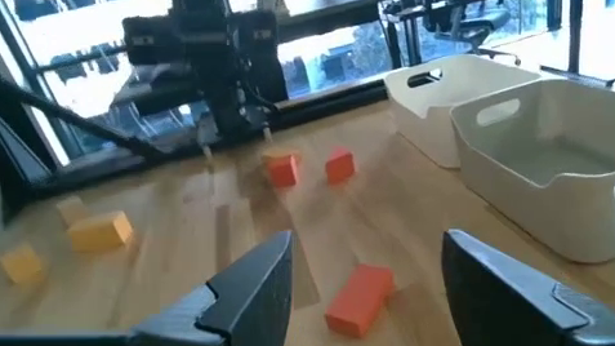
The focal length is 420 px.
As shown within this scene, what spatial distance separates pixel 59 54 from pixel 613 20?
4.92 meters

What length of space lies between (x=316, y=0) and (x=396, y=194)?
3.516 feet

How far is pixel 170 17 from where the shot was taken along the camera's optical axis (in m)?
0.54

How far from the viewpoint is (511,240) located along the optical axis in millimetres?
353

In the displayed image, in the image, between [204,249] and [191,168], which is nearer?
[204,249]

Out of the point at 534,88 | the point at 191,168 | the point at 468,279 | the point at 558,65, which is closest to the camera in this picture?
the point at 468,279

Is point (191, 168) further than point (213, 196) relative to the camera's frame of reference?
Yes

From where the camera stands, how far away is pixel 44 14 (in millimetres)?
3155

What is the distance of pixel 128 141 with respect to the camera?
713 millimetres

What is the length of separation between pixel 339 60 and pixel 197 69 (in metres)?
2.84

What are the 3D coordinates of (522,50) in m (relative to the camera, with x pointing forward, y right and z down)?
(3.499, 1.862, -1.053)

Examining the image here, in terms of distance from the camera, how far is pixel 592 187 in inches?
10.39

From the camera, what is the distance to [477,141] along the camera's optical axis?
0.45 metres

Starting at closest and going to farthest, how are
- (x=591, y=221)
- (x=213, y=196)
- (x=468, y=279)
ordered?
1. (x=468, y=279)
2. (x=591, y=221)
3. (x=213, y=196)

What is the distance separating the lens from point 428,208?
16.86 inches

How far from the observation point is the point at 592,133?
0.41 m

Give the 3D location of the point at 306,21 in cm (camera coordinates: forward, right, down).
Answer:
(116.2, -0.2, -41.9)

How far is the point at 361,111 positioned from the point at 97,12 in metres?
3.14

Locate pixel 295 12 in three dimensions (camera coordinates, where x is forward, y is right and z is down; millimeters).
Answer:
(1169, -30, -446)

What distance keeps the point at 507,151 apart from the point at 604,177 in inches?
8.12

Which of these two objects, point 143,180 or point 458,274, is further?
point 143,180

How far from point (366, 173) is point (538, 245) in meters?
0.23

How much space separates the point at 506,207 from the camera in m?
0.37
